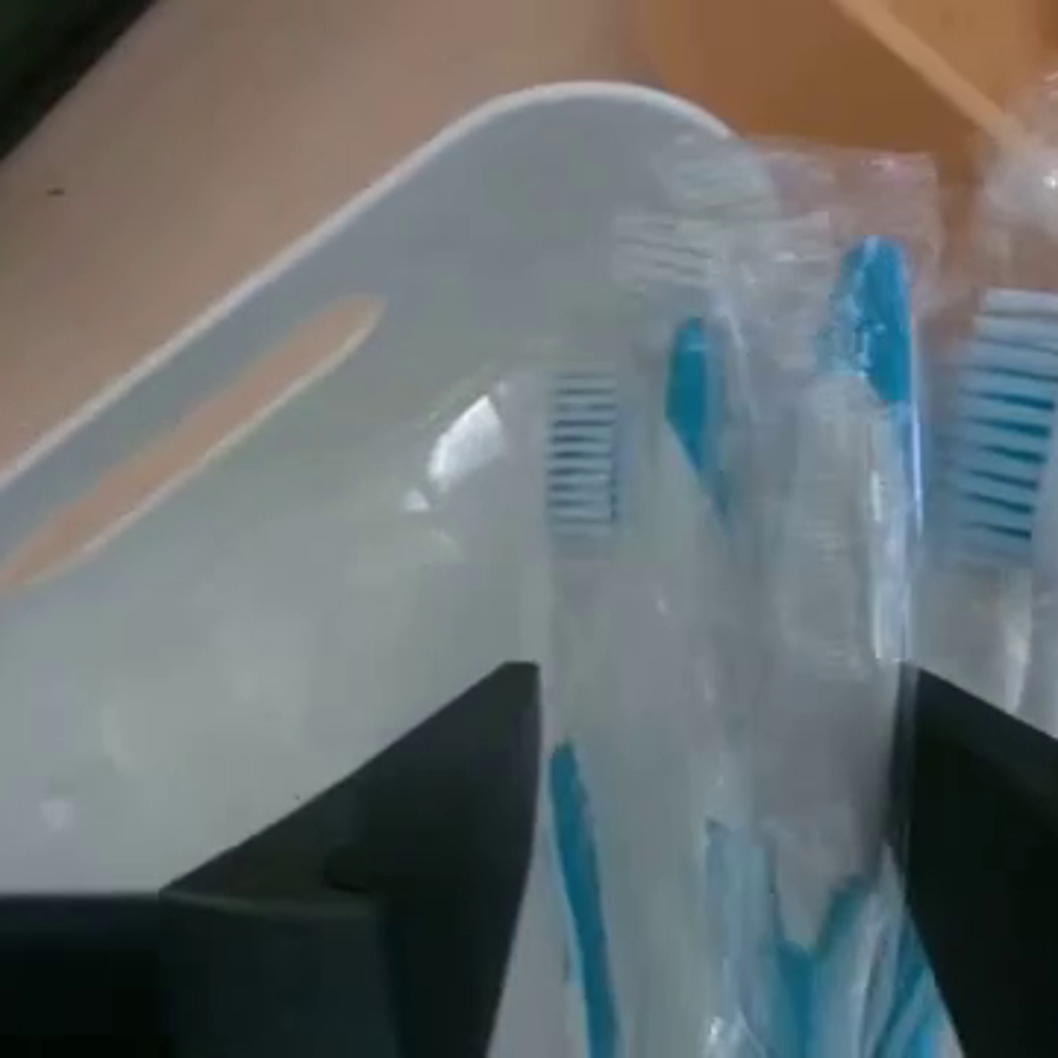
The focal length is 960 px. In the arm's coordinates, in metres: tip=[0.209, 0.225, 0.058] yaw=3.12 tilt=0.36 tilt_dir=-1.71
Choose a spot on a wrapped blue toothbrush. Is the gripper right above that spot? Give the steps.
Wrapped blue toothbrush: pixel (783, 501)
Where the gripper would land: (723, 704)
Gap right in the image ≈ 0.005 m
Gap up in the image ≈ 0.023 m
Image right, in the arm's axes = (cos(yaw), sin(yaw)) = (cos(3.12), sin(3.12)) = (-1.000, 0.022)
Image up, in the arm's axes = (-sin(yaw), cos(yaw)) = (-0.022, -1.000)
Move = gap right × image right + gap up × image up = 0.005 × (-1.000, 0.022) + 0.023 × (-0.022, -1.000) = (-0.006, -0.023) m
Goal = tip + move = (0.209, 0.225) + (-0.006, -0.023) = (0.203, 0.202) m
Distance to move = √((-0.006)² + (-0.023)²) = 0.024 m
Lined up (within 0.02 m)? 0.024 ≥ 0.02, so no
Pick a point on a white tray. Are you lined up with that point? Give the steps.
White tray: pixel (133, 648)
Where the gripper would land: (723, 704)
Gap right in the image ≈ -0.096 m
Gap up in the image ≈ 0.001 m
Image right, in the arm's axes = (cos(yaw), sin(yaw)) = (cos(3.12), sin(3.12)) = (-1.000, 0.022)
Image up, in the arm's axes = (-sin(yaw), cos(yaw)) = (-0.022, -1.000)
Move = gap right × image right + gap up × image up = -0.096 × (-1.000, 0.022) + 0.001 × (-0.022, -1.000) = (0.096, -0.003) m
Goal = tip + move = (0.209, 0.225) + (0.096, -0.003) = (0.305, 0.222) m
Distance to move = √(0.096² + (-0.003)²) = 0.096 m
Lined up (within 0.02 m)? 0.096 ≥ 0.02, so no
